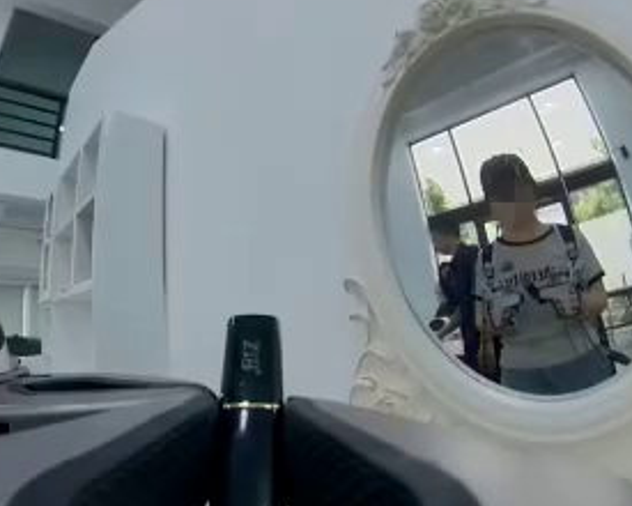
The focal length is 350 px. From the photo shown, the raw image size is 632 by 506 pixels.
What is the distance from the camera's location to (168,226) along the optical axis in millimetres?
1118

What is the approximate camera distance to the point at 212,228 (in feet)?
3.109

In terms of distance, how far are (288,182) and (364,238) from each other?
0.261 meters

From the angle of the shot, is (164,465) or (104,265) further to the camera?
(104,265)

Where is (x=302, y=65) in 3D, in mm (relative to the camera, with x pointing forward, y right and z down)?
(769, -23, -451)

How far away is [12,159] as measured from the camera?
8.363ft

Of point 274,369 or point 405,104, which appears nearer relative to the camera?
point 274,369

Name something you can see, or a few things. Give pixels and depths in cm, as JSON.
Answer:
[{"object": "lipstick tube", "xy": [249, 447], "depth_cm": 10.2}]

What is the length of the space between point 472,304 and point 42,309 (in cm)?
193.7

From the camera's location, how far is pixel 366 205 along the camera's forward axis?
23.41 inches

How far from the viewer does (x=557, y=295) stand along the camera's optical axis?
448mm

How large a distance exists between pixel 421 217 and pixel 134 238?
36.21 inches

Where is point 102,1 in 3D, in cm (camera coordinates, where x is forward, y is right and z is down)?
(321.1, -263.7, -320.4)

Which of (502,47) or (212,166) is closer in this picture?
(502,47)

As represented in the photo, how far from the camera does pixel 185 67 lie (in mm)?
1190

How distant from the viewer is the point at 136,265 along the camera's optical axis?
3.428 ft

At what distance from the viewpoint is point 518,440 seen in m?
0.425

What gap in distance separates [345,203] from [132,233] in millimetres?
793
